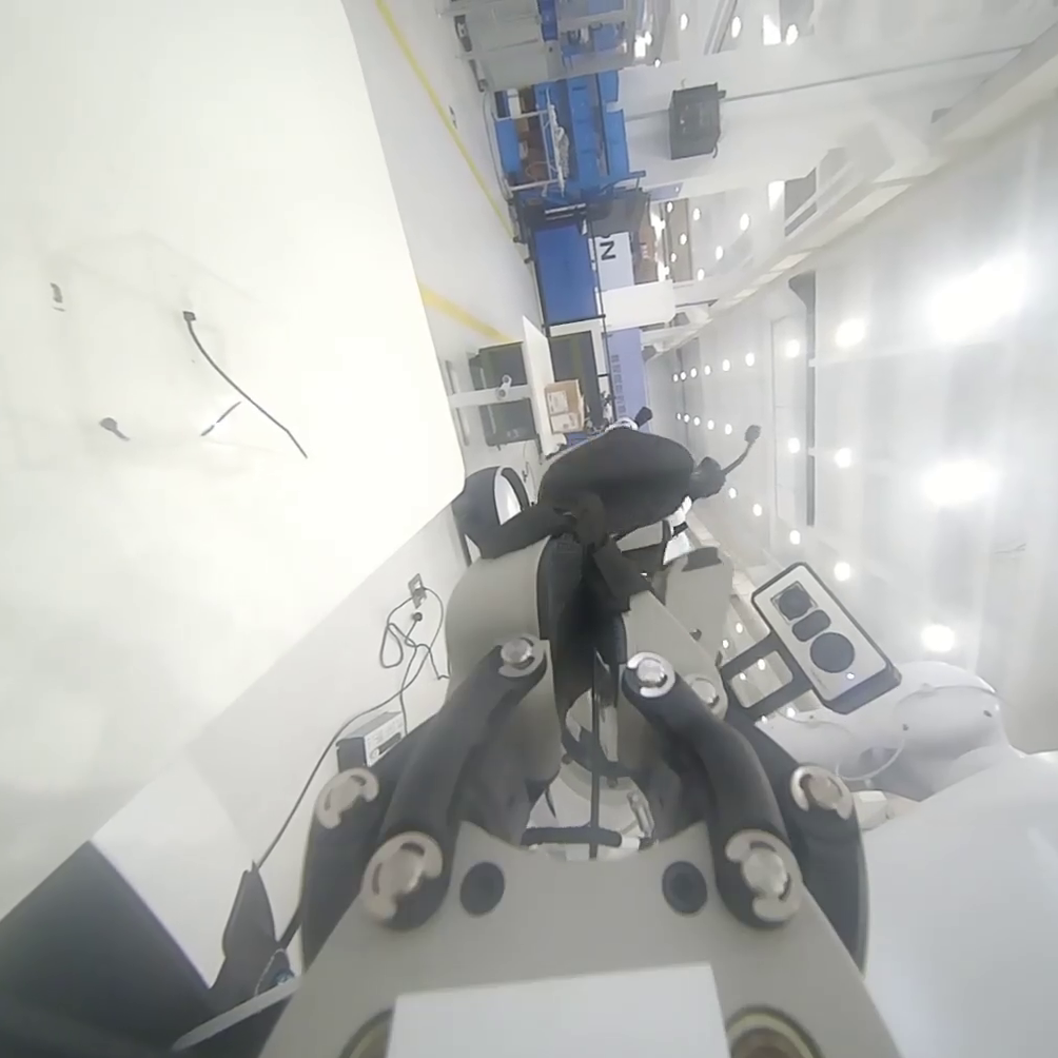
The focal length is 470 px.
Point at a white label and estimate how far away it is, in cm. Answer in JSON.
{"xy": [638, 1041], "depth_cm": 4.7}
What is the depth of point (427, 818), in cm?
6.6
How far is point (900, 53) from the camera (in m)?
3.88
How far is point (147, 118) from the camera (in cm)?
26.8
